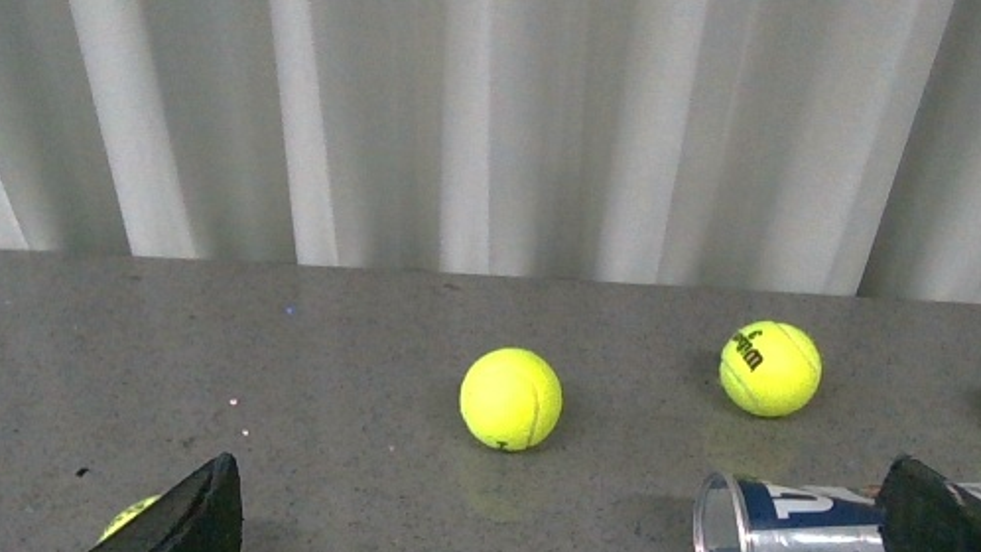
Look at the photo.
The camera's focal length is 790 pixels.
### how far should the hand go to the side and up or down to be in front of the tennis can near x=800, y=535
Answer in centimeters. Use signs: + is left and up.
[-14.8, -21.3]

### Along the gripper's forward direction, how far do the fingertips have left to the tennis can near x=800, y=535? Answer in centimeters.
20.5

